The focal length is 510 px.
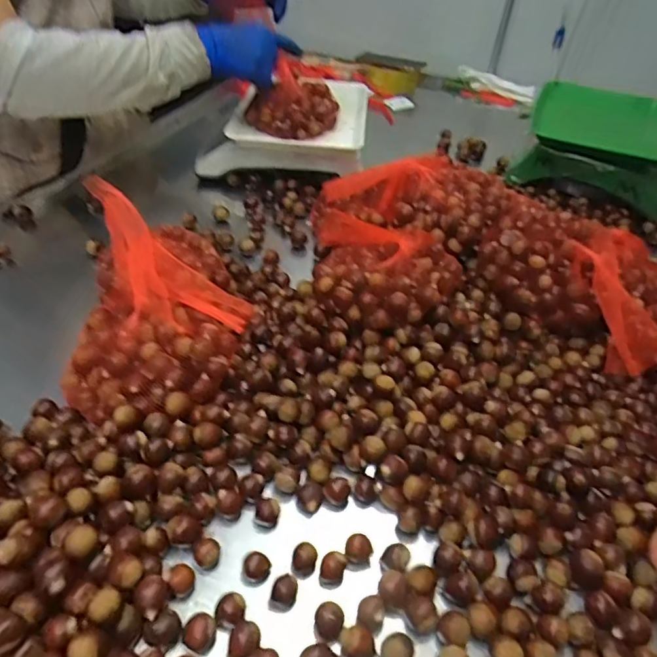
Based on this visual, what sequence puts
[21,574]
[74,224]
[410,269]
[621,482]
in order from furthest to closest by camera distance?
[74,224]
[410,269]
[621,482]
[21,574]

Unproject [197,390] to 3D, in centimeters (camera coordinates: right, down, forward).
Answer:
(-12.1, 5.8, 46.9)

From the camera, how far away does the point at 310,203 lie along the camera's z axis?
2.569 ft

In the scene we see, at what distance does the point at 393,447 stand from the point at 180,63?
562 millimetres

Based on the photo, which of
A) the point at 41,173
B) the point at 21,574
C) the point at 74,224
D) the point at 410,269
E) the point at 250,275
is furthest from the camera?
the point at 74,224

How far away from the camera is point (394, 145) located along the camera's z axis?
1168 mm

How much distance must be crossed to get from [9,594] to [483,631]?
0.320m

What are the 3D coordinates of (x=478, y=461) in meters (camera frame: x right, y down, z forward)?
(0.133, 0.117, 0.448)

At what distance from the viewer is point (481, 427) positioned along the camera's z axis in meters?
0.464

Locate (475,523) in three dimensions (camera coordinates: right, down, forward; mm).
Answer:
(117, 155, 402)

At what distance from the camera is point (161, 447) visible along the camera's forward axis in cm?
42.2

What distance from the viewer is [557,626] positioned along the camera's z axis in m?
0.358

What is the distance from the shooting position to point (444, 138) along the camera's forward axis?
100.3cm

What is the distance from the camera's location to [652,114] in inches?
39.67

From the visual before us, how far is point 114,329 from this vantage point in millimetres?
496

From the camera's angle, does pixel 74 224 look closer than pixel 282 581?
No

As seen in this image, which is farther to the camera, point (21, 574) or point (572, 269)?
point (572, 269)

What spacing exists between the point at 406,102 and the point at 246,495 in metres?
1.022

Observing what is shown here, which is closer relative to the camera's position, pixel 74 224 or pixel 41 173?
pixel 41 173

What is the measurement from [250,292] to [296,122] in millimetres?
320

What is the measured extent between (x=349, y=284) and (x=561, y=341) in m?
0.251

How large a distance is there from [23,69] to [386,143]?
78.1 cm

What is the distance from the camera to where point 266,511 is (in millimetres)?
416
